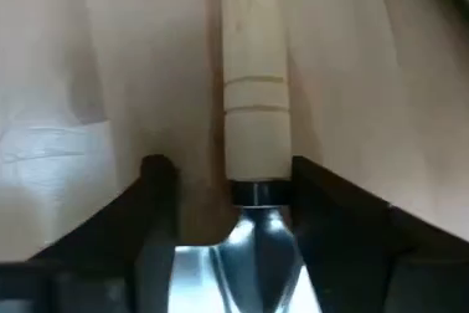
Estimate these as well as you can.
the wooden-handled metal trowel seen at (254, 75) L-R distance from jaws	right: 2 mm
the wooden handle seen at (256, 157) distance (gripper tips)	18 mm
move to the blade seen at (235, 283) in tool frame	left: 2 mm, down: 20 mm, back: 18 mm
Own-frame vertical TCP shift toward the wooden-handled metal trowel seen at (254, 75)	up
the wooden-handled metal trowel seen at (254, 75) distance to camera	94 mm
